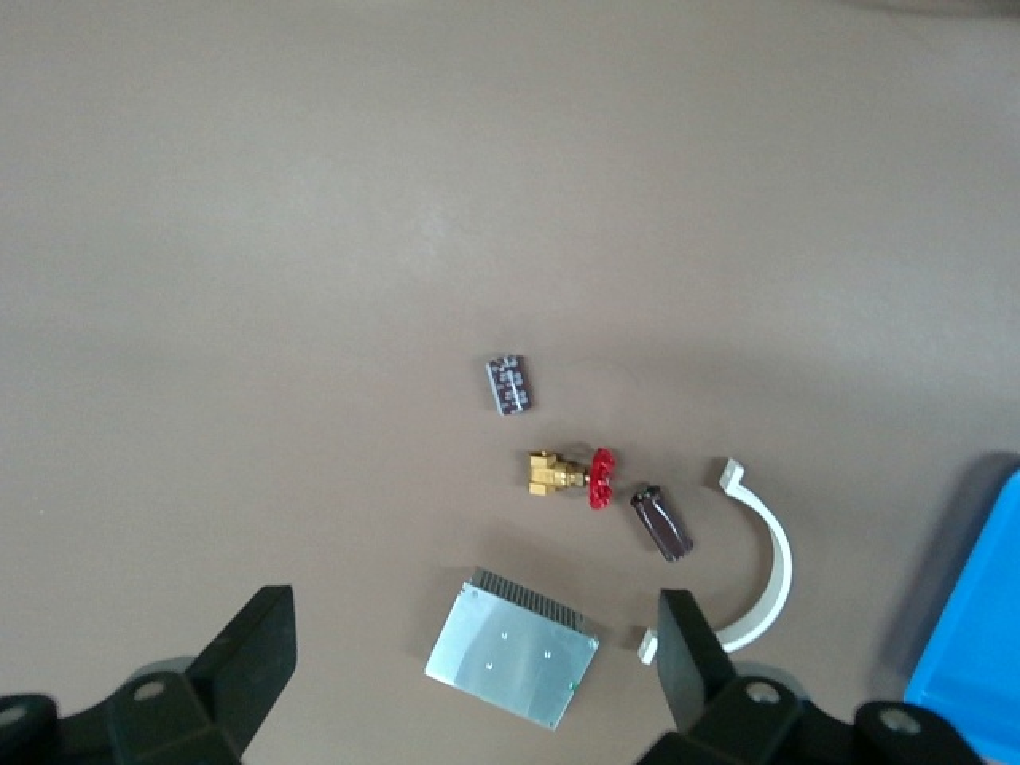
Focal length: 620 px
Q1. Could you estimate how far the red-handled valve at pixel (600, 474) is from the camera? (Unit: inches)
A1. 20.1 in

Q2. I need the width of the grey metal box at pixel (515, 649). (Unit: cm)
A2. 12.8 cm

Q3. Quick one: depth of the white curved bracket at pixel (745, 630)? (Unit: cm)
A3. 54.6 cm

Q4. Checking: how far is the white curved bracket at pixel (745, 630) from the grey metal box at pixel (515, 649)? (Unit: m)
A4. 0.205 m

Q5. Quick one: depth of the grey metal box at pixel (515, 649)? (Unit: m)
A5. 0.544 m

